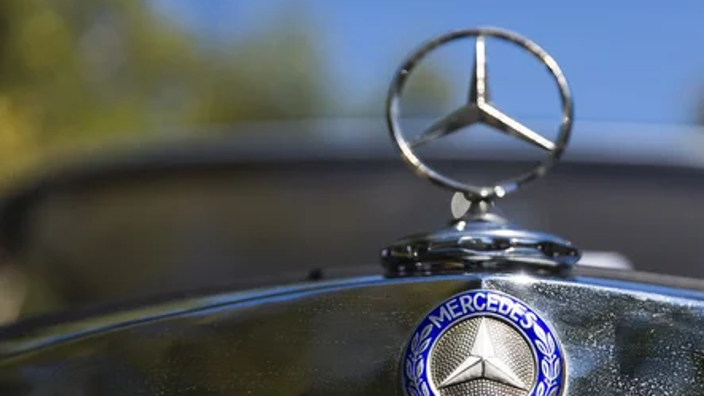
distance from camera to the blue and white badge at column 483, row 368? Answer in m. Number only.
0.700
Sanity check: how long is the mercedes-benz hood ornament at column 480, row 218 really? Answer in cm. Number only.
10.2
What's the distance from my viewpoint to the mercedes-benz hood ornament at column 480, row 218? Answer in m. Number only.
0.779
